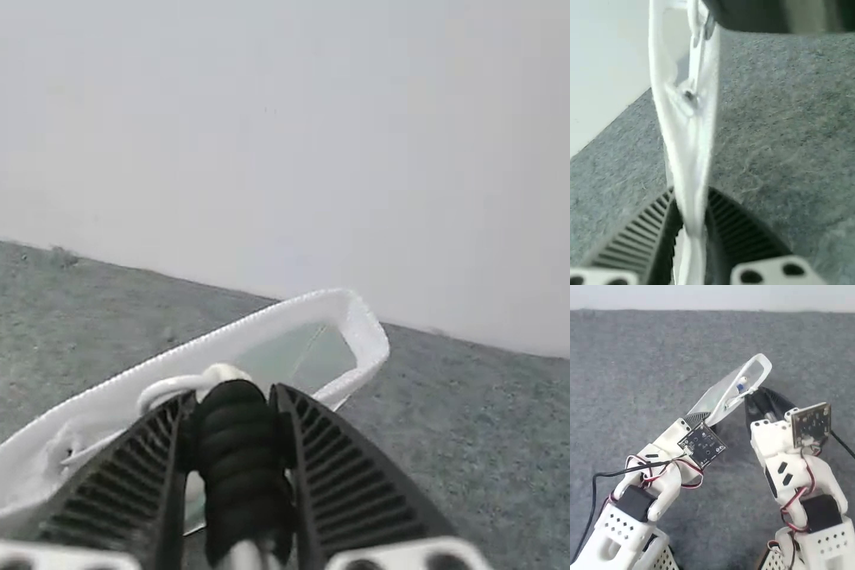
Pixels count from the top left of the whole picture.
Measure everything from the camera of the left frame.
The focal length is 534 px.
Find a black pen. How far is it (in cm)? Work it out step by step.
Pixel: (239, 474)
Opposite edges: (200, 475), (285, 470)
Size in pixels = √((285 - 200)² + (475 - 470)²) = 85 px
Real size ≈ 1.7 cm
Distance = focal length · real size / size in pixels = 534 · 1.7 / 85 = 10.7 cm
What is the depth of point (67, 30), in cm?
46.0
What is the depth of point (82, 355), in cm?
45.7
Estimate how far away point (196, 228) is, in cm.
52.0
